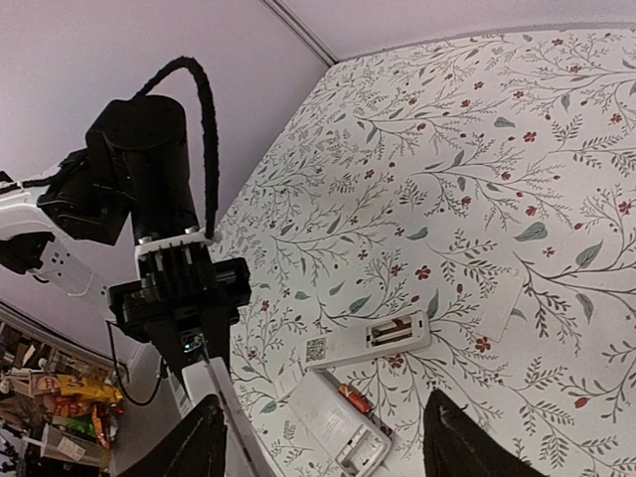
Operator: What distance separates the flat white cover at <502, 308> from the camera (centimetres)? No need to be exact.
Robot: Approximately 27 cm.
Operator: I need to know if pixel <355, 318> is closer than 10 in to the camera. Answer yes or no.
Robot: No.
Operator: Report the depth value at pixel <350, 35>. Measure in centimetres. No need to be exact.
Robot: Approximately 73 cm.
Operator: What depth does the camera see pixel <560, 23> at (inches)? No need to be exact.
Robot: Approximately 14 in.
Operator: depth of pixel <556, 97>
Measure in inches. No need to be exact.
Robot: Approximately 12 in.
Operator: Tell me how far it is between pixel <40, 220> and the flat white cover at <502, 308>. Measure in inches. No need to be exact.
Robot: Approximately 17 in.
